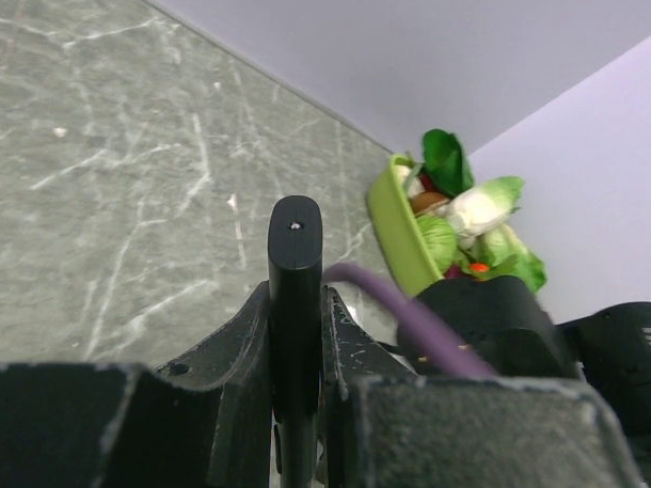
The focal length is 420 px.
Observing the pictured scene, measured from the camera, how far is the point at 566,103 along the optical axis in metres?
0.87

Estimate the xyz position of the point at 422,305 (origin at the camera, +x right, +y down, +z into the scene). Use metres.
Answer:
(0.052, 0.033, 0.225)

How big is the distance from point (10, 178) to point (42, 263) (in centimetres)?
7.1

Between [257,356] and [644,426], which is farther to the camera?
[644,426]

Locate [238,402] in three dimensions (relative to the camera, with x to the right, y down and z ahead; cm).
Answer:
(-1.3, 2.4, 6.2)

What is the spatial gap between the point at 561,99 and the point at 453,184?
38.4 centimetres

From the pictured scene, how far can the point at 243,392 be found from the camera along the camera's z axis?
0.07 m

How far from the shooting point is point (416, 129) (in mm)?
912

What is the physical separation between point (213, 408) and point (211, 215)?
40.5 centimetres

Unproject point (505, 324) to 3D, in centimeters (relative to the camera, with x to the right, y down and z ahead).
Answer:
(8.0, 3.6, 18.7)

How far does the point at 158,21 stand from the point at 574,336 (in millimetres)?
581

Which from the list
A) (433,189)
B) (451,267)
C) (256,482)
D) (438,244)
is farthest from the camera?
(433,189)

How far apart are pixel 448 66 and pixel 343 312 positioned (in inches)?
31.03

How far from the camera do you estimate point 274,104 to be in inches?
25.73

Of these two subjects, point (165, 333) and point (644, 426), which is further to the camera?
point (165, 333)

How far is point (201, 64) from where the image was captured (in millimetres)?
560

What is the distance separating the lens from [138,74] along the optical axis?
462 mm

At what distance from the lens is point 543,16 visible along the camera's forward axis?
72.6 centimetres

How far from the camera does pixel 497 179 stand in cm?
79.4

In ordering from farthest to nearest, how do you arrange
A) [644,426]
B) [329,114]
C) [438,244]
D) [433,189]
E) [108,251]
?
[329,114] → [433,189] → [438,244] → [108,251] → [644,426]

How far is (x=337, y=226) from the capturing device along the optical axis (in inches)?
23.89

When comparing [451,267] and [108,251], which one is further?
[451,267]

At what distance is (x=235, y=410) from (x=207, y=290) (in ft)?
1.11
